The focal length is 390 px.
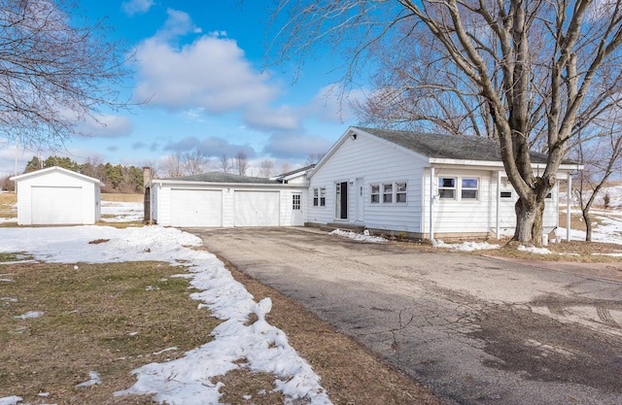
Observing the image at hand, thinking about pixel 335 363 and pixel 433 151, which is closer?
pixel 335 363

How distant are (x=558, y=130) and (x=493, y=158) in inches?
93.3

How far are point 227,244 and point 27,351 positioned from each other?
9302 mm

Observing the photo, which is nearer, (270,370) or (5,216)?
(270,370)

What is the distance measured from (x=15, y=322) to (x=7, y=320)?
0.48ft

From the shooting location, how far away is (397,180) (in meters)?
14.7

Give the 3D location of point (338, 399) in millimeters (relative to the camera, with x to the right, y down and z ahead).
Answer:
(191, 1361, 2709)

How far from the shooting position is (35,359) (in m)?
3.32

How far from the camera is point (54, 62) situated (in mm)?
5188

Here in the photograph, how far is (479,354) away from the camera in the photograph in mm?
3656

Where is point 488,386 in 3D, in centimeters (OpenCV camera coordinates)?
(137, 141, 302)

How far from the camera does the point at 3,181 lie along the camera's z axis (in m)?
65.2

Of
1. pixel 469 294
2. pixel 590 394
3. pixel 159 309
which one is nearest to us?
pixel 590 394

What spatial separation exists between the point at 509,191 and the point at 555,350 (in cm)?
1218

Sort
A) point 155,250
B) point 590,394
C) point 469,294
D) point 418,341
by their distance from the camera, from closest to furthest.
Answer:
point 590,394, point 418,341, point 469,294, point 155,250

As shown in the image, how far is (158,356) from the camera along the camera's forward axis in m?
3.39

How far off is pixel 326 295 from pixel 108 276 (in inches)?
159

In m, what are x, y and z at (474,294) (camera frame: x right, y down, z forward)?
(2.50, 1.41, 6.01)

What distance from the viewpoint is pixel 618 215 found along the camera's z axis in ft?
123

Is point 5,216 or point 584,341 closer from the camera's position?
point 584,341

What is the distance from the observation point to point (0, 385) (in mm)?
2828

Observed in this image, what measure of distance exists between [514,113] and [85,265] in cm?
1179

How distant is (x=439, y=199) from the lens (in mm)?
13656
